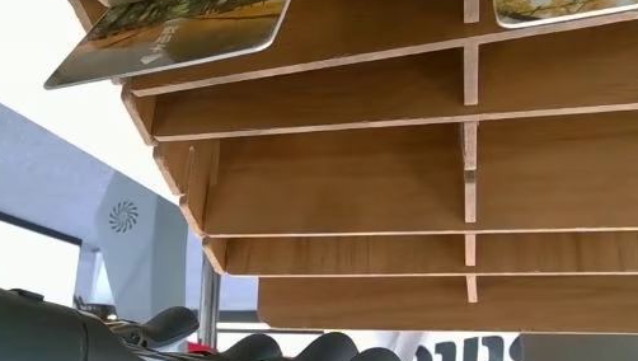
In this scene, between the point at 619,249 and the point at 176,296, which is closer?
the point at 619,249

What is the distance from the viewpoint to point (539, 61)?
0.485 feet

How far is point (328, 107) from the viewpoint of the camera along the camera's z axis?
0.16 m

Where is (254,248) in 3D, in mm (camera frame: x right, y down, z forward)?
(-27, 28, 223)

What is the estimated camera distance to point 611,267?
0.621 feet

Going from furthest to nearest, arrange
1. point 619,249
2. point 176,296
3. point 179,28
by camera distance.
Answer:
point 176,296 > point 619,249 > point 179,28

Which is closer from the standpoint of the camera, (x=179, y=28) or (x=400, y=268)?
(x=179, y=28)

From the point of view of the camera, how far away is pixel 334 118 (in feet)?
0.51

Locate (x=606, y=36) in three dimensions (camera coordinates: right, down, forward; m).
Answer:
(0.071, -0.036, 0.146)

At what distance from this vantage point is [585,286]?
0.21 m

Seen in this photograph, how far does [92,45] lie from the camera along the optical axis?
122mm

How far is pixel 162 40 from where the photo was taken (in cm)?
11.5

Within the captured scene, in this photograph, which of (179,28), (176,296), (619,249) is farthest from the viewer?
(176,296)

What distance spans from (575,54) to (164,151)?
0.401ft

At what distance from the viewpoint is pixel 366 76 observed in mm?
160

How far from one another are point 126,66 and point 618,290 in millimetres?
189

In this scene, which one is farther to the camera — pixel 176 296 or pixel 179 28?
pixel 176 296

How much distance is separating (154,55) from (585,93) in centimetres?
10.3

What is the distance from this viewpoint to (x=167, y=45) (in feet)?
0.37

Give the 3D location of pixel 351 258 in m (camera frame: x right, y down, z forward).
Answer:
(0.012, 0.030, 0.213)

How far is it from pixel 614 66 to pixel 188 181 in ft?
0.44

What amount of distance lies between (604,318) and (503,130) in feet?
0.27
